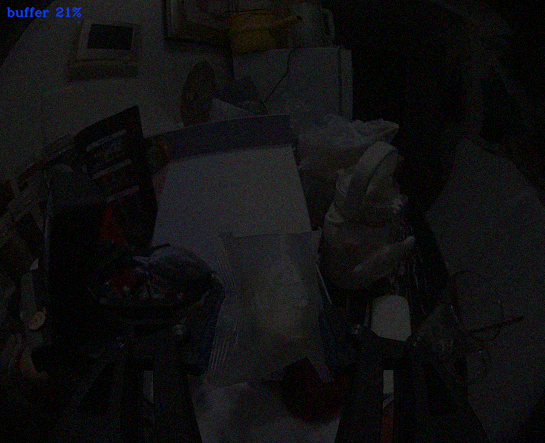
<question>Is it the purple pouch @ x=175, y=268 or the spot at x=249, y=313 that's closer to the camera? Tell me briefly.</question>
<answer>The spot at x=249, y=313, by the look of it.</answer>
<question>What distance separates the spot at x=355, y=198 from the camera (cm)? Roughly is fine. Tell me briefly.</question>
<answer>Roughly 19 centimeters.</answer>
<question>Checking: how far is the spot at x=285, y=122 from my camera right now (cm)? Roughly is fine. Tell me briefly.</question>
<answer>It's 32 centimeters away.</answer>
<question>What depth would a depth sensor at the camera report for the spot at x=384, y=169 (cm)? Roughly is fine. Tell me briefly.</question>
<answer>20 centimeters, roughly.</answer>
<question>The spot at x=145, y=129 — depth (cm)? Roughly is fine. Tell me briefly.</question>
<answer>It's about 41 centimeters away.</answer>
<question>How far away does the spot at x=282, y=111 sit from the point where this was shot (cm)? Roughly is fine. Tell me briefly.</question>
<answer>It's roughly 54 centimeters from the lens.</answer>
